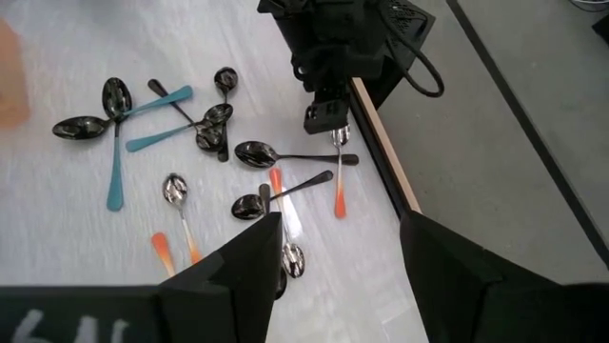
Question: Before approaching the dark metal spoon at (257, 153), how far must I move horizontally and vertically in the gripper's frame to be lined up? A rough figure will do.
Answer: 9 centimeters to the left / 9 centimeters down

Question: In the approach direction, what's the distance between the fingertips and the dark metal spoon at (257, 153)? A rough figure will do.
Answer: 37 centimeters

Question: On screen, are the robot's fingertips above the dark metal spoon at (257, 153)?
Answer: No

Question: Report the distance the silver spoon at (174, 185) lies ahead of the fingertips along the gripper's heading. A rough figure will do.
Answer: 33 centimeters

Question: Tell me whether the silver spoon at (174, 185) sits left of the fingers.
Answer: Yes

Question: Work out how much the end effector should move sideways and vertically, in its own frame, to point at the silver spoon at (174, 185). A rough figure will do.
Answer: 21 centimeters to the left / 13 centimeters down

